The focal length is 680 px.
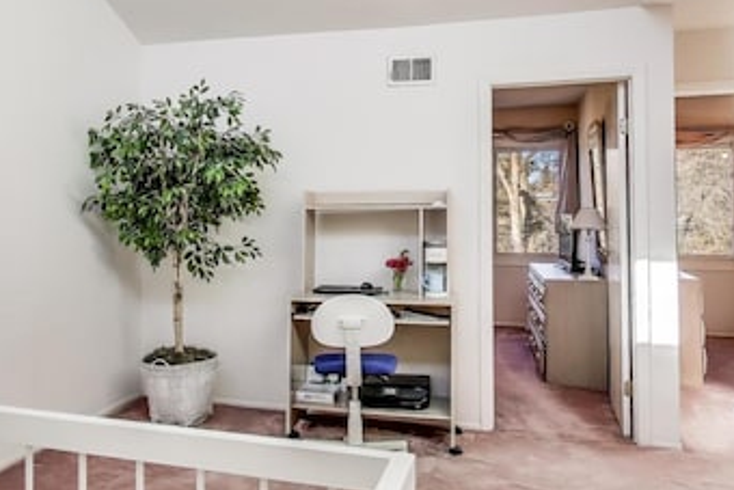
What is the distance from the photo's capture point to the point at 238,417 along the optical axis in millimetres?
3984

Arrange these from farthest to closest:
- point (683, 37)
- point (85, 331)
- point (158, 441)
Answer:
1. point (683, 37)
2. point (85, 331)
3. point (158, 441)

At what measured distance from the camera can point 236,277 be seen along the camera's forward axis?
4.15 metres

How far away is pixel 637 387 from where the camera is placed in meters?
3.83

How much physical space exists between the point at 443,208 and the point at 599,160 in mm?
1785

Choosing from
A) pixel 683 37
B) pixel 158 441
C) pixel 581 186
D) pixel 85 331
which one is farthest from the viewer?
pixel 581 186

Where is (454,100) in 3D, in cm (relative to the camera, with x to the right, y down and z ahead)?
(48, -83, 392)

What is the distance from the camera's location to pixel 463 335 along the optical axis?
3989mm

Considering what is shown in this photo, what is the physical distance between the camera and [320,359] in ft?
12.2

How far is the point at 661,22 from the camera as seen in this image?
12.3 feet

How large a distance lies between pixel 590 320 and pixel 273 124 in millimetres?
2591

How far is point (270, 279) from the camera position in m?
4.12

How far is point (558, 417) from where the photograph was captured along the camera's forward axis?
424 cm

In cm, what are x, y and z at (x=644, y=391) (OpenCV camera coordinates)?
(138, 74, 381)

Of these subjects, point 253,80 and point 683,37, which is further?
point 683,37

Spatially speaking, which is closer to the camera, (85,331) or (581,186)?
(85,331)

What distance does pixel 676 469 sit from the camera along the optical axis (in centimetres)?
350

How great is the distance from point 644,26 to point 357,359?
2298 millimetres

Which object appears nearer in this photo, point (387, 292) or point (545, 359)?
point (387, 292)

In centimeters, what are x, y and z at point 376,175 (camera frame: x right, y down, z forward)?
(4, -41, 400)

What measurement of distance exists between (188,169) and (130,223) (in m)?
0.42

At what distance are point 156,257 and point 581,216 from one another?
306 centimetres

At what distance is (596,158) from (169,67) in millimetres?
3133
